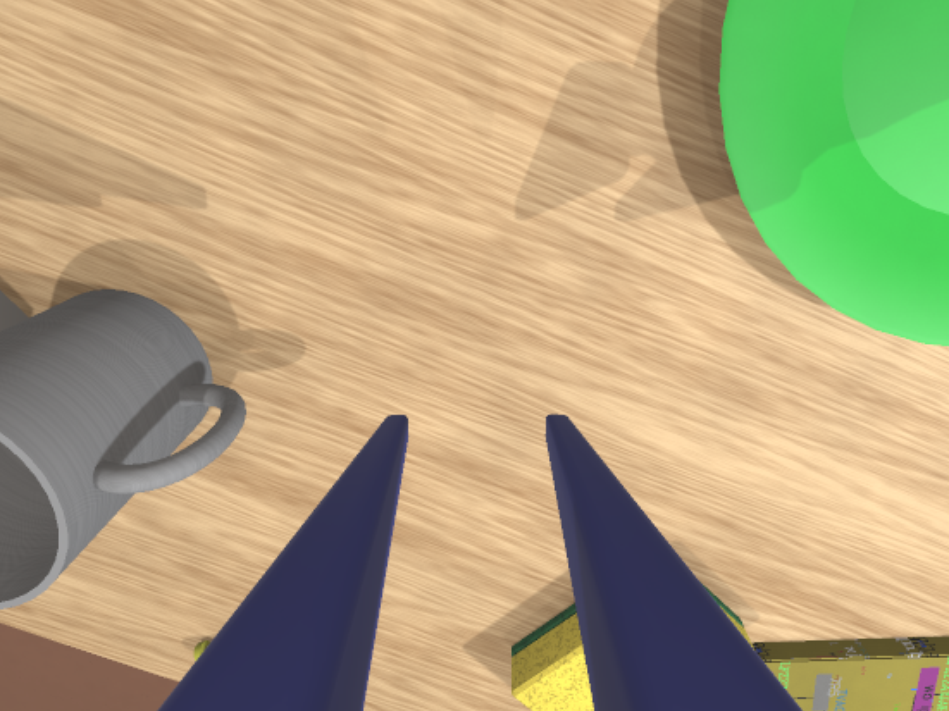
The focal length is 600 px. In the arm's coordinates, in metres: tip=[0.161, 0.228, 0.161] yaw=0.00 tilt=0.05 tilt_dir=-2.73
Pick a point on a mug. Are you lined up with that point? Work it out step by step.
Mug: at (54, 414)
Where the gripper would land: (488, 278)
Offset right in the picture ≈ -0.145 m
Offset up in the picture ≈ -0.023 m
Picture right, in the arm's axes = (cos(yaw), sin(yaw)) = (cos(0.00), sin(0.00)) = (1.000, 0.000)
Picture up, in the arm's axes = (-sin(yaw), cos(yaw)) = (0.000, 1.000)
Move = offset right * picture right + offset up * picture up = -0.145 * (1.000, 0.000) + (-0.023) * (0.000, 1.000) = (-0.145, -0.023) m
Target = tip + move = (0.161, 0.228) + (-0.145, -0.023) = (0.016, 0.205) m
Length of the move = sqrt((-0.145)^2 + (-0.023)^2) = 0.147 m
Lined up (within 0.02 m)? 0.147 >= 0.02, so no
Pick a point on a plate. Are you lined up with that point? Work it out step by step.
Plate: at (920, 86)
Where the gripper would land: (488, 278)
Offset right in the picture ≈ 0.166 m
Offset up in the picture ≈ 0.079 m
Picture right, in the arm's axes = (cos(yaw), sin(yaw)) = (cos(0.00), sin(0.00)) = (1.000, 0.000)
Picture up, in the arm's axes = (-sin(yaw), cos(yaw)) = (0.000, 1.000)
Move = offset right * picture right + offset up * picture up = 0.166 * (1.000, 0.000) + 0.079 * (0.000, 1.000) = (0.166, 0.079) m
Target = tip + move = (0.161, 0.228) + (0.166, 0.079) = (0.327, 0.307) m
Length of the move = sqrt(0.166^2 + 0.079^2) = 0.184 m
Lined up (within 0.02 m)? 0.184 >= 0.02, so no
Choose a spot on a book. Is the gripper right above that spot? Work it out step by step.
Book: at (946, 701)
Where the gripper would land: (488, 278)
Offset right in the picture ≈ 0.251 m
Offset up in the picture ≈ -0.236 m
Picture right, in the arm's axes = (cos(yaw), sin(yaw)) = (cos(0.00), sin(0.00)) = (1.000, 0.000)
Picture up, in the arm's axes = (-sin(yaw), cos(yaw)) = (0.000, 1.000)
Move = offset right * picture right + offset up * picture up = 0.251 * (1.000, 0.000) + (-0.236) * (0.000, 1.000) = (0.251, -0.236) m
Target = tip + move = (0.161, 0.228) + (0.251, -0.236) = (0.412, -0.008) m
Length of the move = sqrt(0.251^2 + (-0.236)^2) = 0.345 m
Lined up (within 0.02 m)? 0.345 >= 0.02, so no
